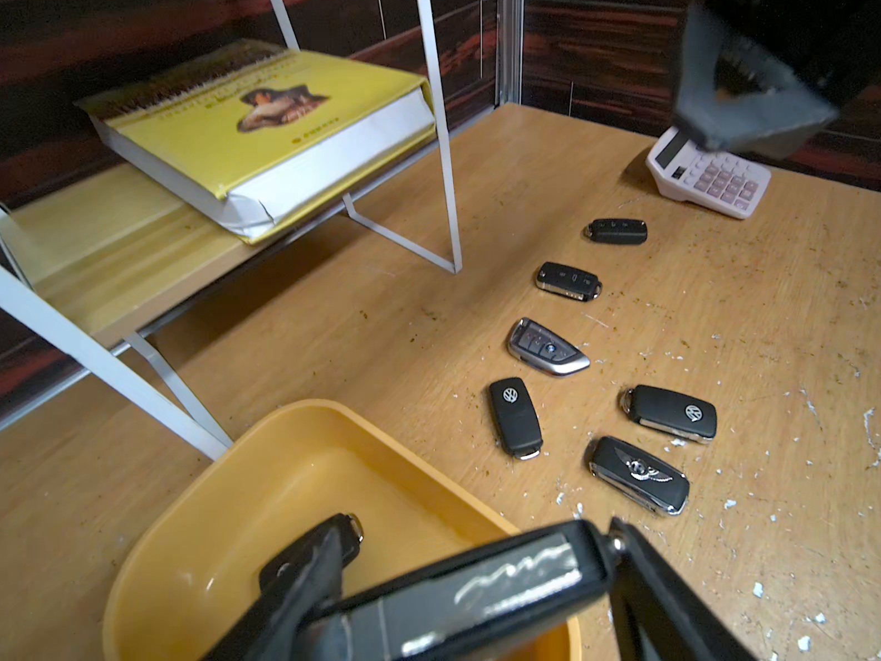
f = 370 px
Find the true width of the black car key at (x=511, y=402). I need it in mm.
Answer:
Around 33 mm across.
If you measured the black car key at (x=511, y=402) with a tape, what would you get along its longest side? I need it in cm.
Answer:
Approximately 6.5 cm.
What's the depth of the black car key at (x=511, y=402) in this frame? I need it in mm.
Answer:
That's 320 mm.
